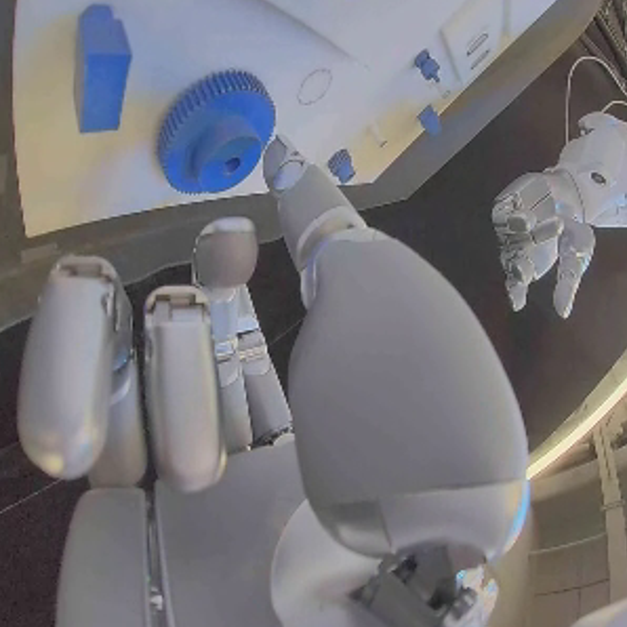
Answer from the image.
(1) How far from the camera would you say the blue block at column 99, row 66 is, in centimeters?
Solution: 4.5 cm
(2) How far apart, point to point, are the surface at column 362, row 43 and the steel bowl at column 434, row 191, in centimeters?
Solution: Not in this picture
